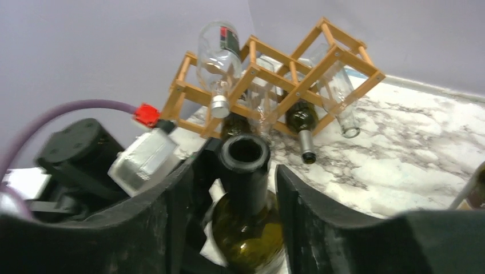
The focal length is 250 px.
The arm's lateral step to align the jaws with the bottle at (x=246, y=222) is 0.008 meters right.
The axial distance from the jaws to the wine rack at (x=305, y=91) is 0.307 meters.
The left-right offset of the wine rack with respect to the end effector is 0.128 meters right.
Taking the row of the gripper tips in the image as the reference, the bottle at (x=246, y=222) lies below it.
